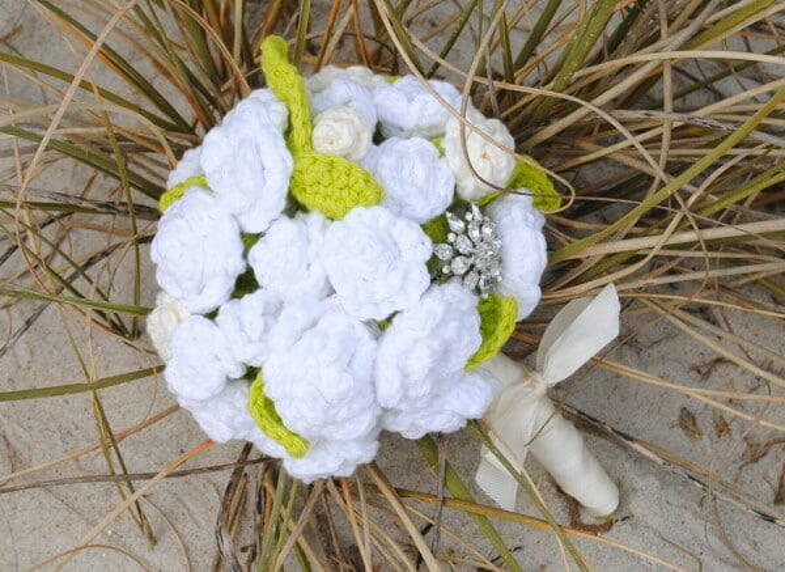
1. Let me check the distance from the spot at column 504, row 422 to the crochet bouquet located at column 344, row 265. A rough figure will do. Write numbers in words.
Seven inches.
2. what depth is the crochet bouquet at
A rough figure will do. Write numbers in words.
Twenty-eight inches.
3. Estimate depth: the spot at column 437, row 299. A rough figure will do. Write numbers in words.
Twenty-eight inches.
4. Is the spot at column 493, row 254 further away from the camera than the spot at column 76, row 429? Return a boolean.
False
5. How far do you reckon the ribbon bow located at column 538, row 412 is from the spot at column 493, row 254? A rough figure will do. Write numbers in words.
Five inches.
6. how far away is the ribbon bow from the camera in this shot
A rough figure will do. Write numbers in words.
Thirty-three inches.
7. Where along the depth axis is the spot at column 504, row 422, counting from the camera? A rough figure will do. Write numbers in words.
Thirty-three inches.
